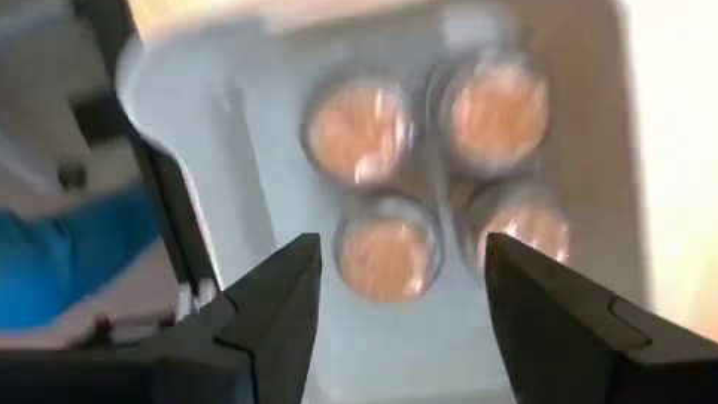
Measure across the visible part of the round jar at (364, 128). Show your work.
Actual span ~ 3.8 cm
Endpoints: (303, 128), (414, 128)
Span in pixels = 414 - 303 = 111 px
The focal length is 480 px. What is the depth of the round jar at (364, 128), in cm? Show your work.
Distance = focal length * actual span / span in pixels = 480 * 3.8 / 111 = 16.4 cm
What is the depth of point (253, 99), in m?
0.213
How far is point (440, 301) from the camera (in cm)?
22.7
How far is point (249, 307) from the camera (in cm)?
6.9
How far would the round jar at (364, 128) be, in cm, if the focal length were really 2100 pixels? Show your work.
Distance = focal length * actual span / span in pixels = 2100 * 3.8 / 111 = 71.9 cm
